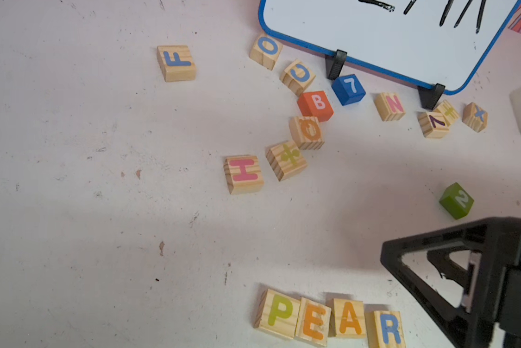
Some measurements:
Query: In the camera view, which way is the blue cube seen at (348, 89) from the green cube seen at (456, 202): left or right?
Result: Left.
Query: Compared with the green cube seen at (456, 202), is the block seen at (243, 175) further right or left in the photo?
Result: Left.
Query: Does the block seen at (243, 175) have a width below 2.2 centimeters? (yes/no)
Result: No.
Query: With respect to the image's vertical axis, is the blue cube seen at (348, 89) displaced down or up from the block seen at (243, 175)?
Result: Up.
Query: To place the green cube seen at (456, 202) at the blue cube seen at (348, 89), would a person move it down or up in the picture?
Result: Up.
